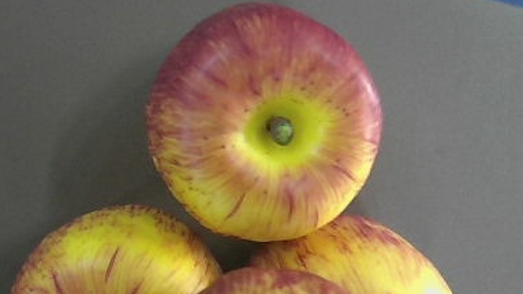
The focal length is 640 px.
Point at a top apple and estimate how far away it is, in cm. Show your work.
Pixel: (264, 108)
Endpoints: (182, 40), (346, 205)
Apparent span = √((346 - 182)² + (205 - 40)²) = 233 px
Physical span ≈ 6.5 cm
Depth = focal length × physical span / apparent span = 640 × 6.5 / 233 = 17.9 cm
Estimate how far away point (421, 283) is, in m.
0.184
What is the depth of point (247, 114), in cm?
17.2
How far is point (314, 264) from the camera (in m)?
0.184
